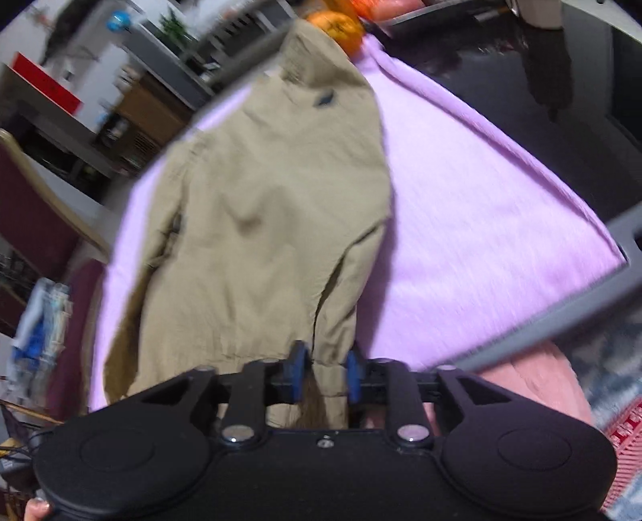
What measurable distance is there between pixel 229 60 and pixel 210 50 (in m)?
0.185

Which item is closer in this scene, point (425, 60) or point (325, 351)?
point (325, 351)

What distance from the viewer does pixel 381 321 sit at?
183 millimetres

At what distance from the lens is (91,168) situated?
10.002ft

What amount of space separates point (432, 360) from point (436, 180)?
0.130 metres

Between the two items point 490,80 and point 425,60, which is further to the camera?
point 425,60

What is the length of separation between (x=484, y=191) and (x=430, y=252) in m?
0.061

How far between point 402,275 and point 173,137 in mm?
2435

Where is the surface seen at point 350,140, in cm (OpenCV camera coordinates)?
(1.9, -11.1, 22.4)

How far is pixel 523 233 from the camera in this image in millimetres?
156

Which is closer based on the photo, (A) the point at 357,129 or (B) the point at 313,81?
(A) the point at 357,129

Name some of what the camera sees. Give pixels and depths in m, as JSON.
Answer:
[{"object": "sleeve", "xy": [344, 289], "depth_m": 0.153}, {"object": "orange", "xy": [337, 24], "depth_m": 0.274}]

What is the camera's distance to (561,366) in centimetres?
13.3

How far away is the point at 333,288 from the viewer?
15.7cm

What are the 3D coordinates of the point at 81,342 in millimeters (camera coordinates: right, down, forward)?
(-473, 125, 421)

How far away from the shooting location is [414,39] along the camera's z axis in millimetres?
311

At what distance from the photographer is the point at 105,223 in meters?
2.272

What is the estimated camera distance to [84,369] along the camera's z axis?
1.309 ft
